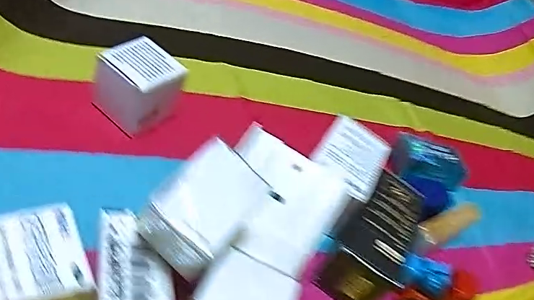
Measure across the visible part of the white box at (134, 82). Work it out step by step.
True size ≈ 5.2 cm
Endpoints: (106, 114), (164, 50)
Size in the image = sqrt((164 - 106)^2 + (114 - 50)^2) = 86 px
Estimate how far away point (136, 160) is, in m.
0.254
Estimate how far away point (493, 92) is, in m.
0.595
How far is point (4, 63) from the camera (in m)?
0.244
